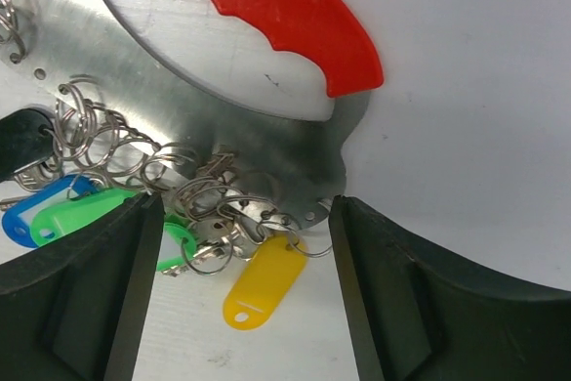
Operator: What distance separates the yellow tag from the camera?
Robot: About 7.1 inches.
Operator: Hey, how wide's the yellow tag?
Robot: About 0.8 inches.
